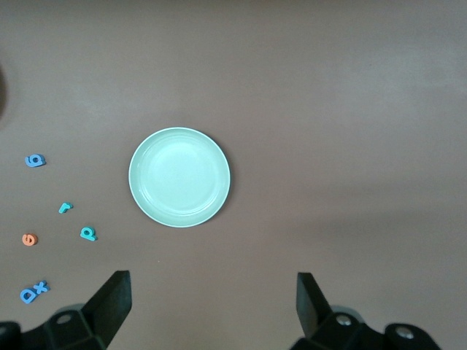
Q1. Does a 30 centimetres opening suffice to grasp the green plate at <179, 178> across its width? True or false?
A1. true

